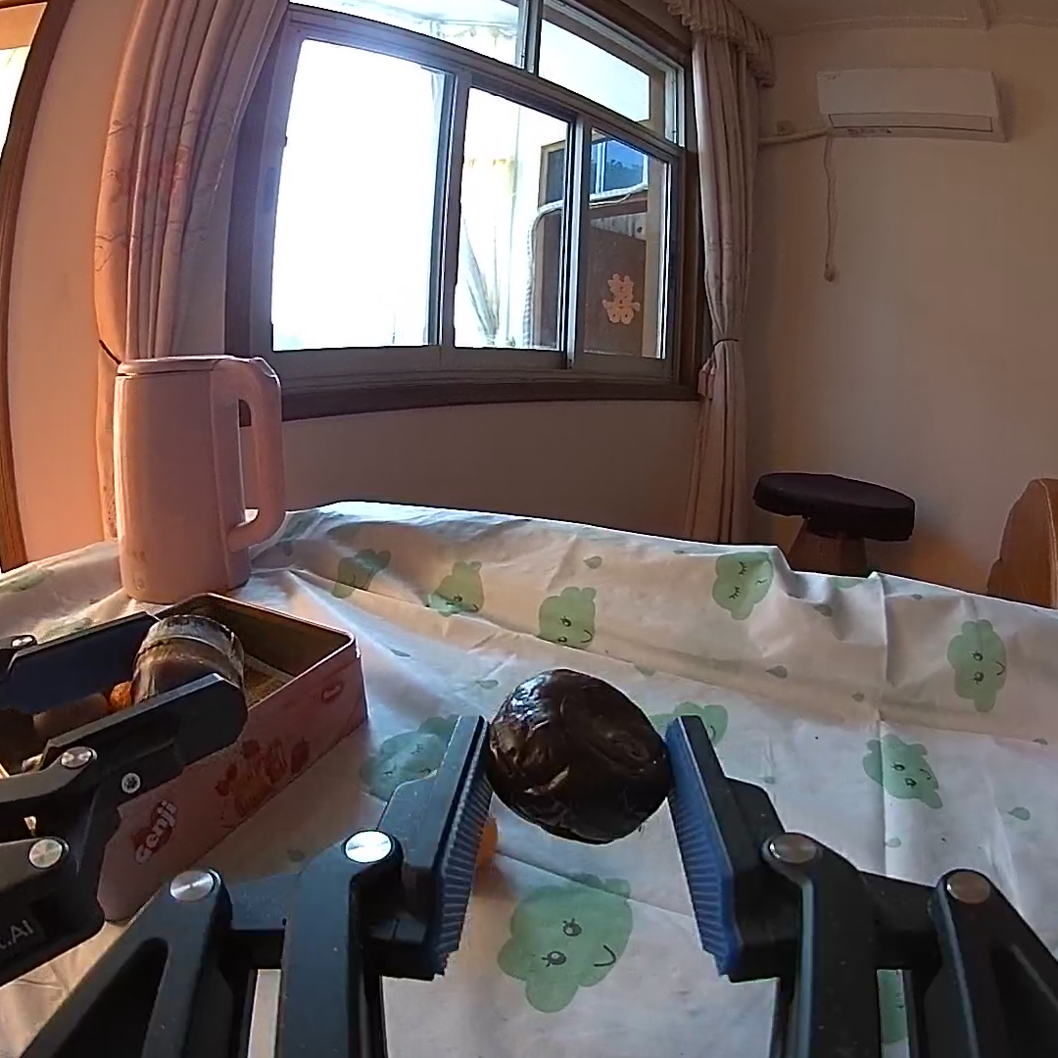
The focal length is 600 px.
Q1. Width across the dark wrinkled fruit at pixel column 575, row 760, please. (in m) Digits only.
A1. 0.035

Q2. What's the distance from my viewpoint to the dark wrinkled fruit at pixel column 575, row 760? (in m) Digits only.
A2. 0.101

